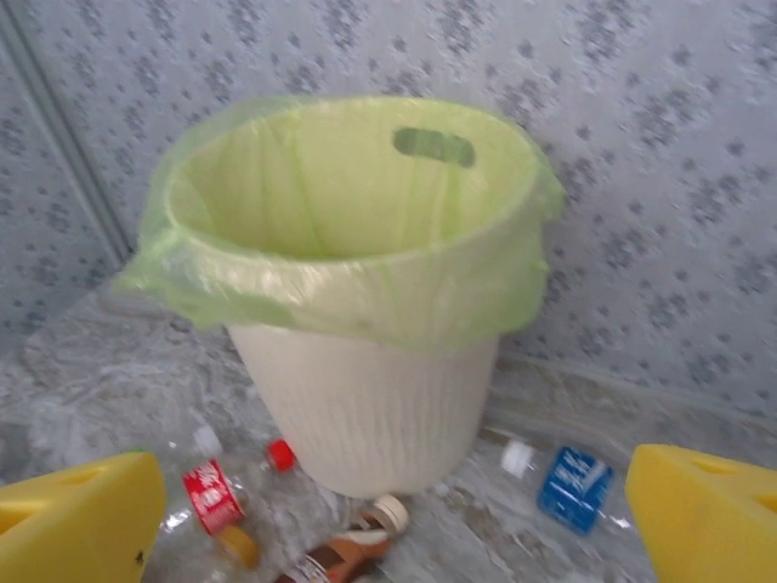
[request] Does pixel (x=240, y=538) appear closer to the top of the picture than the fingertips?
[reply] No
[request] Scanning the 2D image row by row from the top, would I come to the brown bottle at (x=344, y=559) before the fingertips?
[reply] No
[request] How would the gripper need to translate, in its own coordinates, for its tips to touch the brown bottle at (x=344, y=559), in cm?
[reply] Left by 3.6 cm, down by 27.5 cm, forward by 17.5 cm
